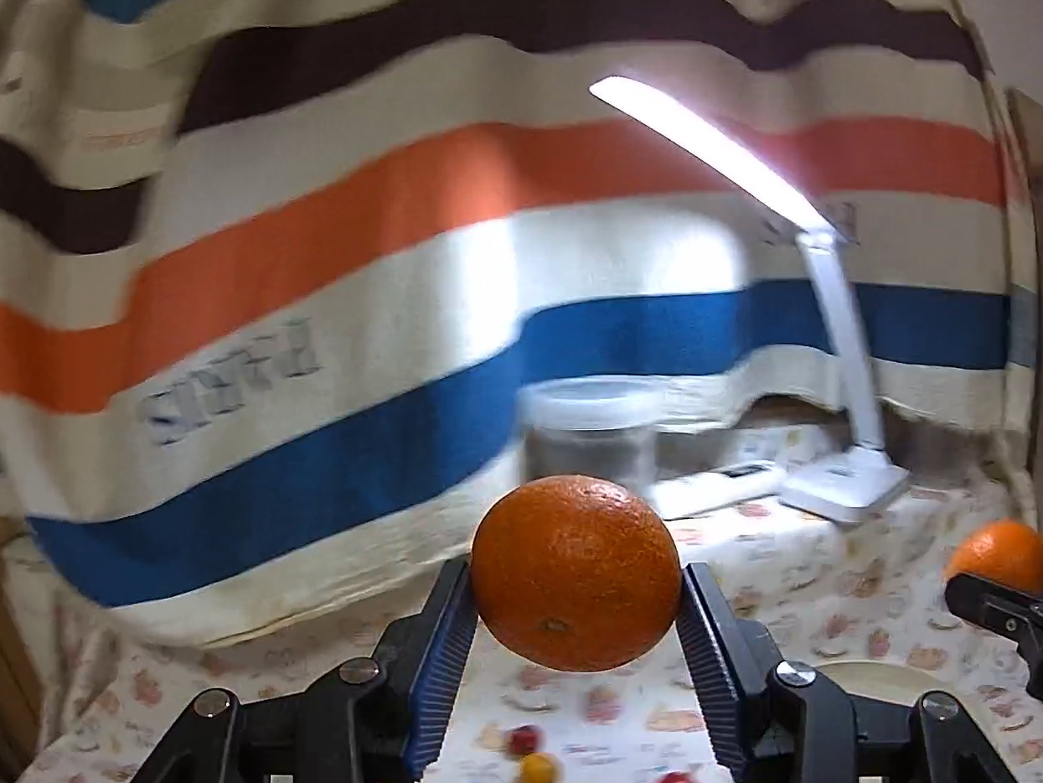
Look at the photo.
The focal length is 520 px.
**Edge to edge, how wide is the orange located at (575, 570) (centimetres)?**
Approx. 4.6 centimetres.

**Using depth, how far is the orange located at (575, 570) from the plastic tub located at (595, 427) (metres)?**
Approx. 0.236 metres.

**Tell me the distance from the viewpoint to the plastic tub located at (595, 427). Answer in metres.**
Approx. 0.335 metres.

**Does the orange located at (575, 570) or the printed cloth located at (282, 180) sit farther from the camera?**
The printed cloth.

